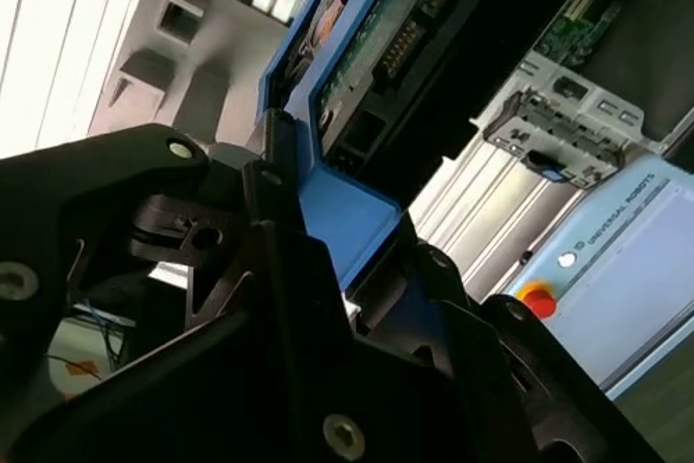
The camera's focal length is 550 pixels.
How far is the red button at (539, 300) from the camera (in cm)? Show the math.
Actual size ≈ 3.0 cm
Edge pixels: (529, 290), (553, 314)
Apparent size = √((553 - 529)² + (314 - 290)²) = 34 px
Depth = focal length · actual size / apparent size = 550 · 3.0 / 34 = 48.5 cm
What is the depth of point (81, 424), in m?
0.06
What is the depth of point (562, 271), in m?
0.52
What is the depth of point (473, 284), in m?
0.58
